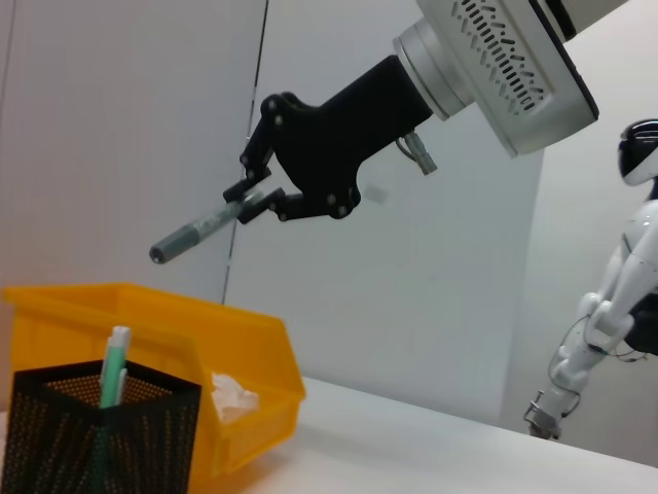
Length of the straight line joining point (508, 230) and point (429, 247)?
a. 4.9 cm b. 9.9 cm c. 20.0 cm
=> b.
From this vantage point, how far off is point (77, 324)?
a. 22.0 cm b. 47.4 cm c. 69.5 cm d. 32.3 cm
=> b.
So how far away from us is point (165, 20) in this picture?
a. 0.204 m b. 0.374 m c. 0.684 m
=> c.
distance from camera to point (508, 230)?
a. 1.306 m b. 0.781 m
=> b.
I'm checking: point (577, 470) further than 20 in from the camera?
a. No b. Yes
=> b.
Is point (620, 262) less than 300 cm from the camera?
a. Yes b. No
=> a.
